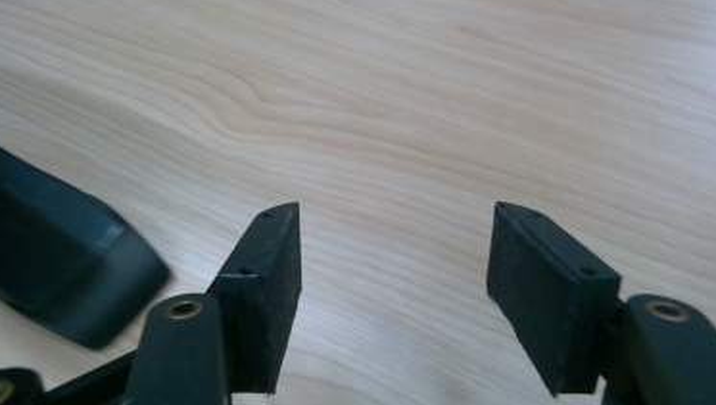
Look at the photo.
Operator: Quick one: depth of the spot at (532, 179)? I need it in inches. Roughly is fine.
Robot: I'd say 7 in.
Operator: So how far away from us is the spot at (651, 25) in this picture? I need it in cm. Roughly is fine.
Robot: It's roughly 25 cm from the lens.
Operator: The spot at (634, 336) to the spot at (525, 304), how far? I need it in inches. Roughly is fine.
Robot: Approximately 1 in.
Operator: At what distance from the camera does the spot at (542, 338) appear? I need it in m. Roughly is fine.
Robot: It's about 0.08 m away.
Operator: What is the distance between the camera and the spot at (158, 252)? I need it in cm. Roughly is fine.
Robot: It's 17 cm away.
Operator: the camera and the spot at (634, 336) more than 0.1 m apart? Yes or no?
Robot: No
